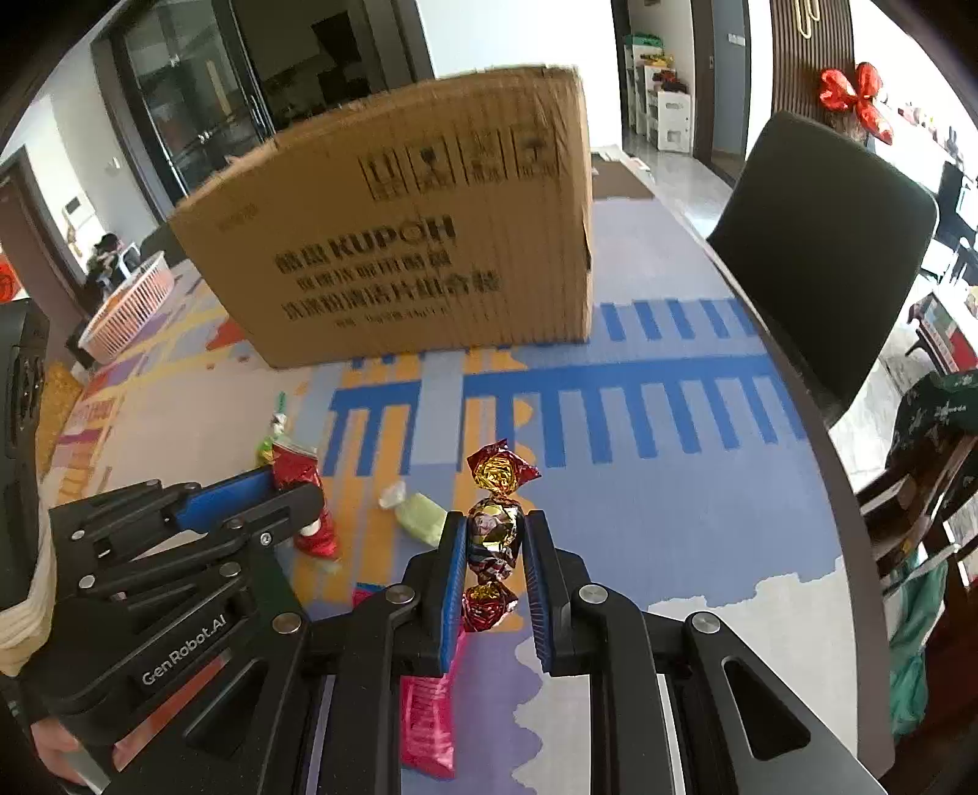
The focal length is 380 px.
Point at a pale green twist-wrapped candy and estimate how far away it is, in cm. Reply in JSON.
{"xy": [419, 514], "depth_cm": 16.2}
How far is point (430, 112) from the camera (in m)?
0.106
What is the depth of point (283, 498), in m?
0.128
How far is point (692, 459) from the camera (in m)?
0.166
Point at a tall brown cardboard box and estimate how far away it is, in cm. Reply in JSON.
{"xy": [426, 216], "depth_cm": 14.9}
